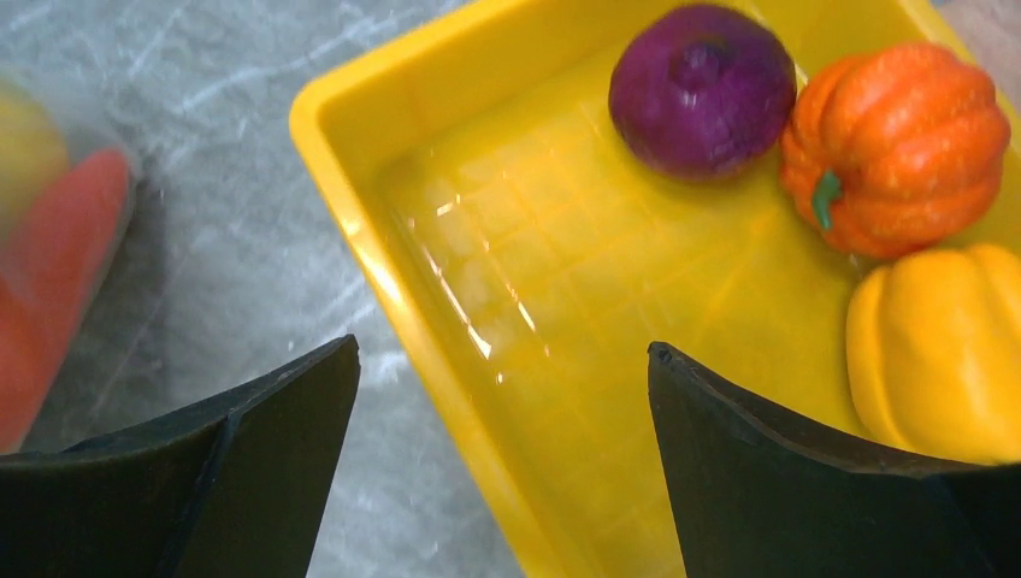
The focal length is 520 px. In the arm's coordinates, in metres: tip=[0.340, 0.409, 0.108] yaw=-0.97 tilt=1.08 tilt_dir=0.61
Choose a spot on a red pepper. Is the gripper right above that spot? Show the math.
Red pepper: pixel (54, 252)
Where the gripper would land: (513, 369)
Gap right in the picture ≈ -0.175 m
Gap up in the picture ≈ 0.042 m
Picture right, in the arm's axes = (cos(yaw), sin(yaw)) = (cos(-0.97), sin(-0.97)) = (0.565, -0.825)
Picture up, in the arm's axes = (-sin(yaw), cos(yaw)) = (0.825, 0.565)
Move = gap right × picture right + gap up × picture up = -0.175 × (0.565, -0.825) + 0.042 × (0.825, 0.565) = (-0.064, 0.168) m
Goal = tip + move = (0.340, 0.409) + (-0.064, 0.168) = (0.276, 0.577) m
Distance to move = √((-0.064)² + 0.168²) = 0.180 m
Lined up (within 0.02 m)? 0.180 ≥ 0.02, so no
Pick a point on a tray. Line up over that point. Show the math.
Tray: pixel (547, 258)
Where the gripper would land: (513, 369)
Gap right in the picture ≈ 0.017 m
Gap up in the picture ≈ 0.053 m
Picture right, in the arm's axes = (cos(yaw), sin(yaw)) = (cos(-0.97), sin(-0.97)) = (0.565, -0.825)
Picture up, in the arm's axes = (-sin(yaw), cos(yaw)) = (0.825, 0.565)
Move = gap right × picture right + gap up × picture up = 0.017 × (0.565, -0.825) + 0.053 × (0.825, 0.565) = (0.053, 0.016) m
Goal = tip + move = (0.340, 0.409) + (0.053, 0.016) = (0.393, 0.425) m
Distance to move = √(0.053² + 0.016²) = 0.055 m
Already lined up (within 0.02 m)? 0.055 ≥ 0.02, so no
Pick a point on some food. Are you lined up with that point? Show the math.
Food: pixel (703, 87)
Where the gripper would land: (513, 369)
Gap right in the picture ≈ 0.078 m
Gap up in the picture ≈ 0.107 m
Picture right, in the arm's axes = (cos(yaw), sin(yaw)) = (cos(-0.97), sin(-0.97)) = (0.565, -0.825)
Picture up, in the arm's axes = (-sin(yaw), cos(yaw)) = (0.825, 0.565)
Move = gap right × picture right + gap up × picture up = 0.078 × (0.565, -0.825) + 0.107 × (0.825, 0.565) = (0.132, -0.004) m
Goal = tip + move = (0.340, 0.409) + (0.132, -0.004) = (0.472, 0.405) m
Distance to move = √(0.132² + (-0.004)²) = 0.132 m
Lined up (within 0.02 m)? 0.132 ≥ 0.02, so no
